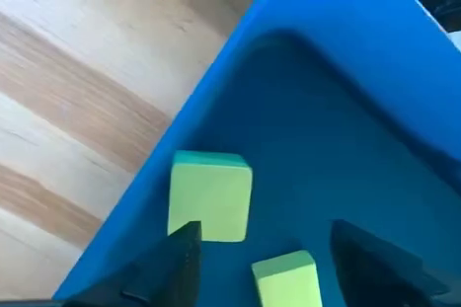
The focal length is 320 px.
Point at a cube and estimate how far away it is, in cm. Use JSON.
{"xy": [209, 194], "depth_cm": 11.6}
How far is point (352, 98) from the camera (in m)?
0.148
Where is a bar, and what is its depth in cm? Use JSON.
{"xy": [290, 289], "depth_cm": 14.9}
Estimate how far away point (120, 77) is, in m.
0.135
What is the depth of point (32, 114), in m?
0.133
